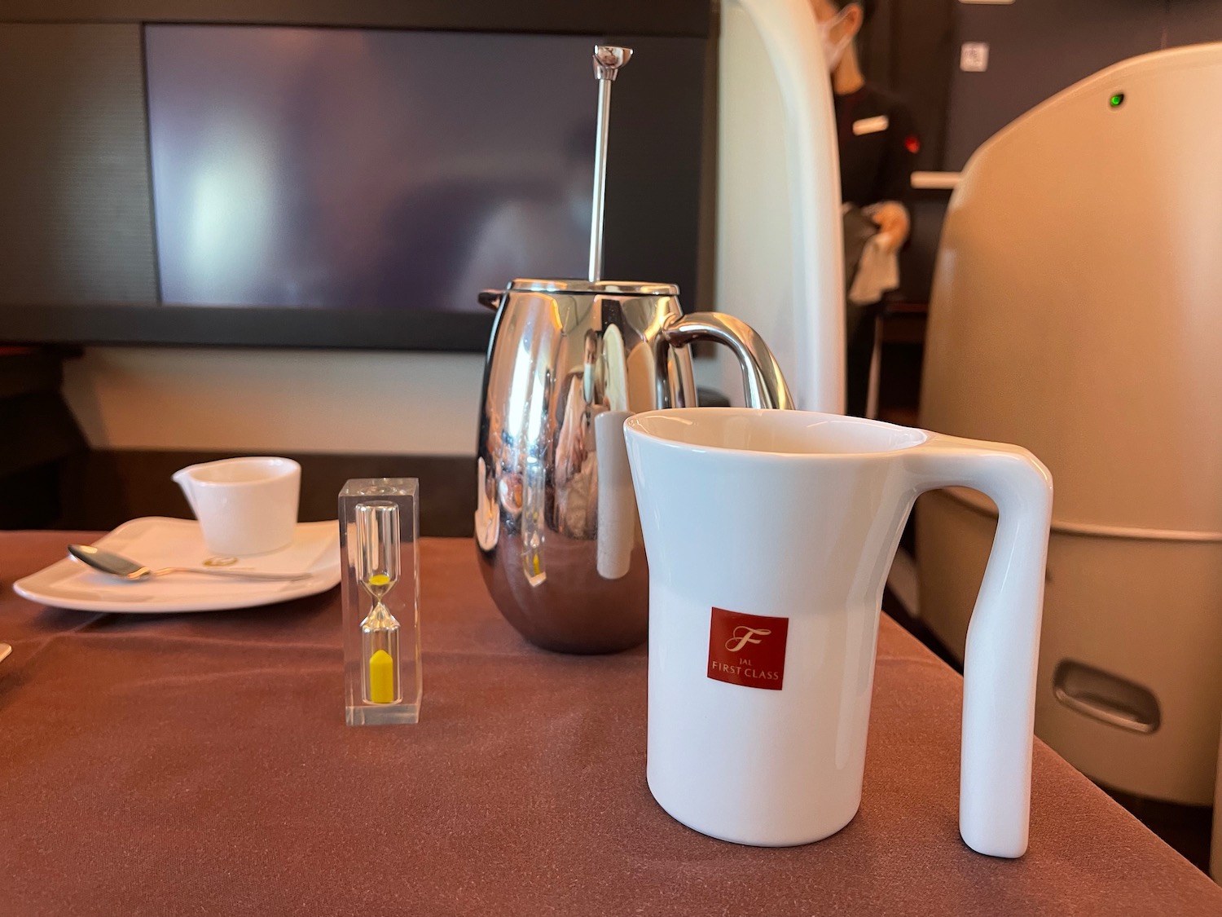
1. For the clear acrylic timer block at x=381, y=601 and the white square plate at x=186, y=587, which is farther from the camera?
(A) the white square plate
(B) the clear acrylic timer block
(A) the white square plate
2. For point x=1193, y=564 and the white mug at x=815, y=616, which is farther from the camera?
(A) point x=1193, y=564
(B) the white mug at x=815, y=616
(A) point x=1193, y=564
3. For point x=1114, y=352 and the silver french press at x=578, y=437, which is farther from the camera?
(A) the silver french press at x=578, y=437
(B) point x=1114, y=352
(B) point x=1114, y=352
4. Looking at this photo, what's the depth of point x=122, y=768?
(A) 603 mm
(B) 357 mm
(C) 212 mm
(B) 357 mm
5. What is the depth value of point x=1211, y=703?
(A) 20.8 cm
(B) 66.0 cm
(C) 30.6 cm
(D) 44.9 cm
(B) 66.0 cm
